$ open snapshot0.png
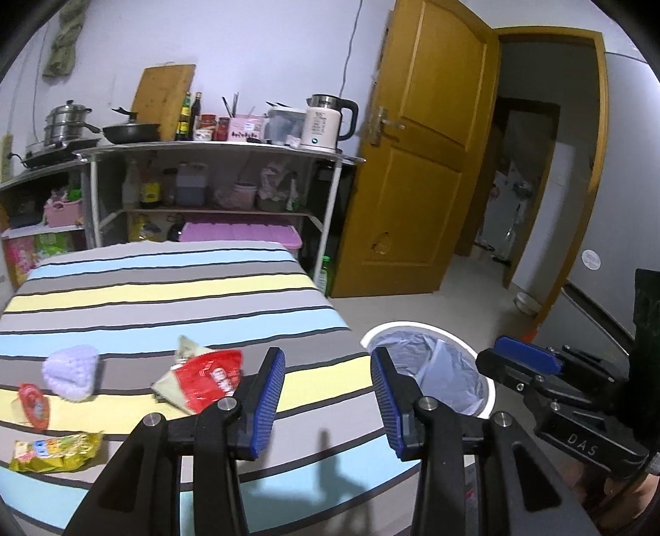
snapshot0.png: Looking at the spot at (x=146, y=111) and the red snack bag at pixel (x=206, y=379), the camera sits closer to the red snack bag at pixel (x=206, y=379).
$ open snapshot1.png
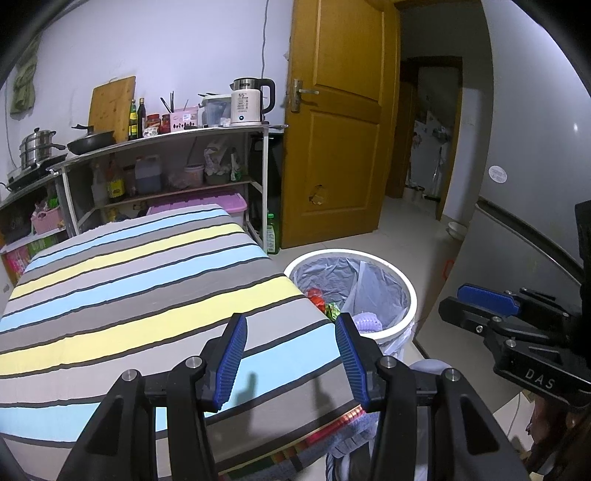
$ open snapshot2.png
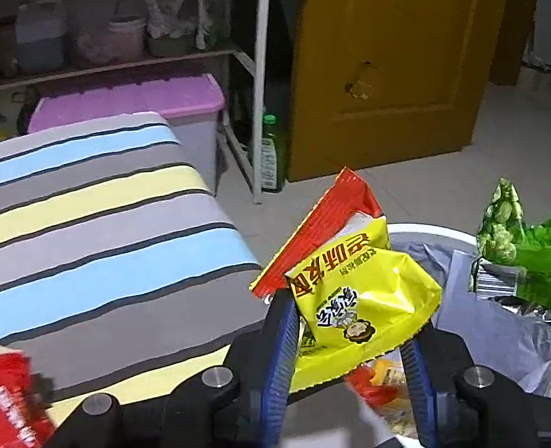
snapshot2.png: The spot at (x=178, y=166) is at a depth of 389 mm.
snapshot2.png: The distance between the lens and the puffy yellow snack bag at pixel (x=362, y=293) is 103 mm.
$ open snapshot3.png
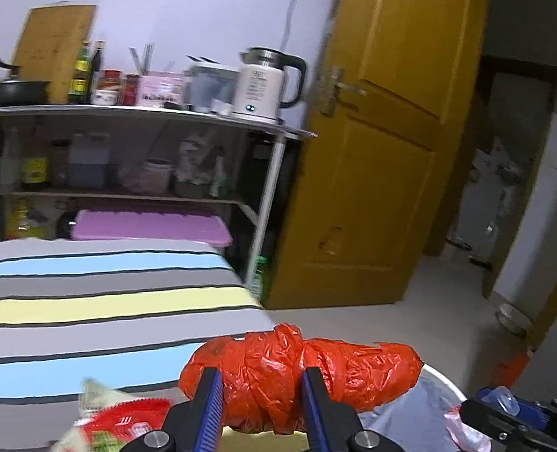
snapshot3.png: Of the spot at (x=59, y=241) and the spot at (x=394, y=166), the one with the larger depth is the spot at (x=394, y=166).
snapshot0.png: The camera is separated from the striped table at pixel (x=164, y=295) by 323 mm.
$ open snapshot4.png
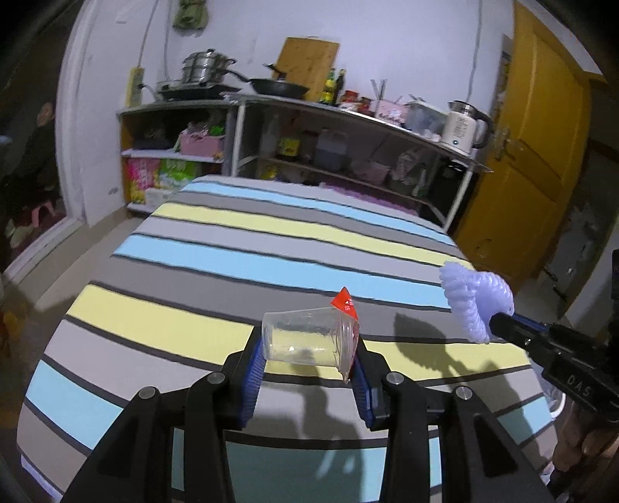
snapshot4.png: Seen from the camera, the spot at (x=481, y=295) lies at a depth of 137 mm.
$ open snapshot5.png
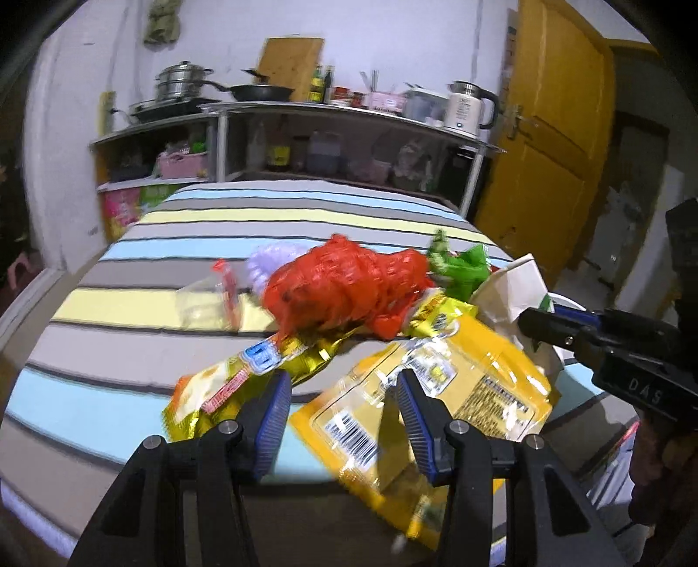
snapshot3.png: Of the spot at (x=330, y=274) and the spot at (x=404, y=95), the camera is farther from the spot at (x=330, y=274).
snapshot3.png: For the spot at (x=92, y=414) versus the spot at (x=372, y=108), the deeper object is the spot at (x=372, y=108).
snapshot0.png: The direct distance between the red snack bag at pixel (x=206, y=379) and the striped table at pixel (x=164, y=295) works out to 188 mm.
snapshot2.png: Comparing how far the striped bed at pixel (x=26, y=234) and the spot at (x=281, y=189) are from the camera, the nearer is the striped bed at pixel (x=26, y=234).
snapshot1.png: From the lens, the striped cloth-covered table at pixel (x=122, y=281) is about 282 mm away.
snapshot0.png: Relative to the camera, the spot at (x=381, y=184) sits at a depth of 1166 mm.
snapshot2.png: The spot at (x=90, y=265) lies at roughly 279 mm from the camera.
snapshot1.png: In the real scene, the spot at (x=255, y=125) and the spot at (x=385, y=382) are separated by 1032 mm, point to point.
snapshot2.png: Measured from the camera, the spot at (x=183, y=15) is 1059 mm away.
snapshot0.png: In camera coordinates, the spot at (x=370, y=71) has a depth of 1197 mm.
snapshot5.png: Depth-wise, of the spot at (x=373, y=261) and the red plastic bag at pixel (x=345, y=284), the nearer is the red plastic bag at pixel (x=345, y=284).
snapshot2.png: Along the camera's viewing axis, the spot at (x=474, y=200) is 1270 mm out.
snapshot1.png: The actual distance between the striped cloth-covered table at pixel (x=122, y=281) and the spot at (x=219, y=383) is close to 322 mm.
